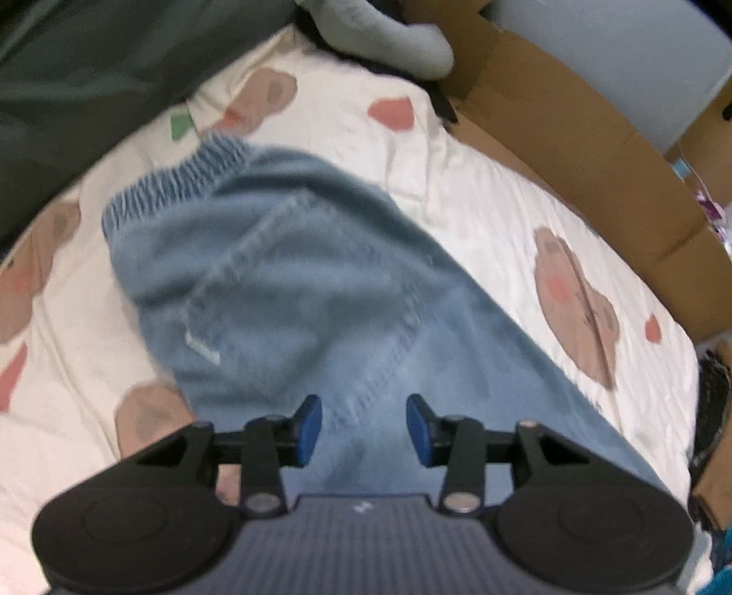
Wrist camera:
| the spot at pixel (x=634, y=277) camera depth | 46.2 cm |
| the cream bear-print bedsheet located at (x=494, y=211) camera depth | 38.6 cm |
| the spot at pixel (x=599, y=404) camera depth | 31.7 cm |
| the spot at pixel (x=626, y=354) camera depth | 37.0 cm |
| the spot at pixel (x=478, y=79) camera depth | 49.9 cm |
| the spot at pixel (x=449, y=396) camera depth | 25.2 cm |
